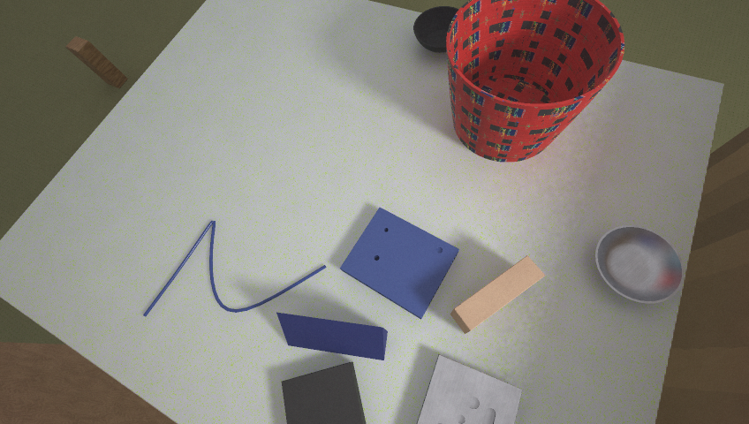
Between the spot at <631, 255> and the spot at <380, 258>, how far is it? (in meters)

0.395 m

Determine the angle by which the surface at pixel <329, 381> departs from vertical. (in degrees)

90 degrees

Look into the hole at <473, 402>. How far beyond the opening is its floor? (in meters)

0.003 m

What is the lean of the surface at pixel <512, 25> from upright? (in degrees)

7 degrees

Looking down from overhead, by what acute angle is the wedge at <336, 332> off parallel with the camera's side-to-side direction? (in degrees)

8 degrees

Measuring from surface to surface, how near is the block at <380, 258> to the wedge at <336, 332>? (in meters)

0.043 m

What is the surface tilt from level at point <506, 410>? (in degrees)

0 degrees

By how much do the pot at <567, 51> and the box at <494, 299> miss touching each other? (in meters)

0.181 m

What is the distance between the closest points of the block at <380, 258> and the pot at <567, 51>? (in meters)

0.179 m

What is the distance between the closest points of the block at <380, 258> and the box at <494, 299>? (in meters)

0.035 m

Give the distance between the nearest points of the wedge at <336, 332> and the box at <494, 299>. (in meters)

0.102 m

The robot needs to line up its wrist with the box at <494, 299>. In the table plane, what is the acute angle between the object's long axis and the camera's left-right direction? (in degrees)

34 degrees

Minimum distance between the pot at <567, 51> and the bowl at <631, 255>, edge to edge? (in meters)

0.169 m

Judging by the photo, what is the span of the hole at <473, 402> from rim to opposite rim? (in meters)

0.016 m

